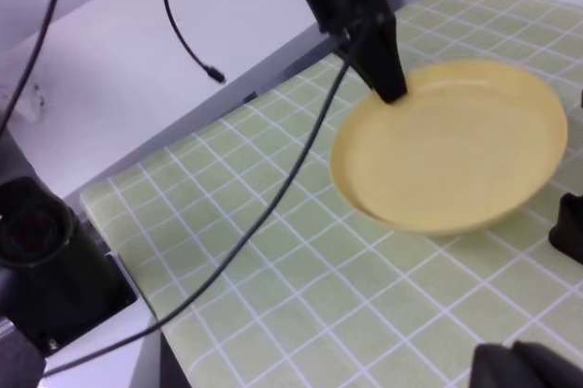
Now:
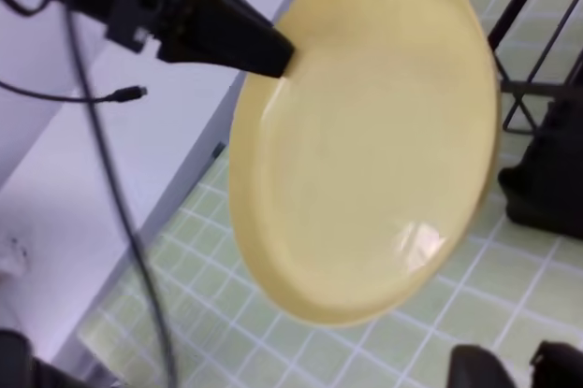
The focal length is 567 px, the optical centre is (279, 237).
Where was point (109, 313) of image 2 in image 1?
[118, 188]
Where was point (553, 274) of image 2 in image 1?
[575, 301]
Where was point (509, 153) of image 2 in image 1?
[567, 186]
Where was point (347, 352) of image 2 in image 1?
[356, 301]
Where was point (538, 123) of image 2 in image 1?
out of view
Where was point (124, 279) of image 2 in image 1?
[145, 162]
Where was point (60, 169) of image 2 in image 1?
[104, 39]
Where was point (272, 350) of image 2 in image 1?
[280, 276]
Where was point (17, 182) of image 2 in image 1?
[53, 34]
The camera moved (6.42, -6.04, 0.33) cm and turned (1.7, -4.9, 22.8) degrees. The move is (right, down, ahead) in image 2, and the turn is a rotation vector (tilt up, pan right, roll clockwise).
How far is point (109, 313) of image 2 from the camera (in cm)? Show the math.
Match in image 1: (118, 188)
Lens distortion: small
With the camera's turn undone = (118, 188) rotated by (-1.7, 4.9, -22.8) degrees = (165, 261)
Parallax in x = 165 - 109 = 56 px
Pixels from centre = 165 - 279 = -114 px
Depth = (focal length · move right - pixels from centre · move ahead) / parallax = (567 · 6.42 - (-114) · 0.33) / 56 = (3640.14 - (-37.62)) / 56 = 3677.76 / 56 = 65.7 cm
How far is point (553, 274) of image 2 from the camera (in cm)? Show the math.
Match in image 1: (575, 301)
Lens distortion: small
With the camera's turn undone = (575, 301) rotated by (-1.7, 4.9, -22.8) degrees = (644, 185)
Parallax in x = 644 - 553 = 91 px
Pixels from centre = 644 - 279 = 365 px
Depth = (focal length · move right - pixels from centre · move ahead) / parallax = (567 · 6.42 - 365 · 0.33) / 91 = (3640.14 - 120.45) / 91 = 3519.69 / 91 = 38.7 cm
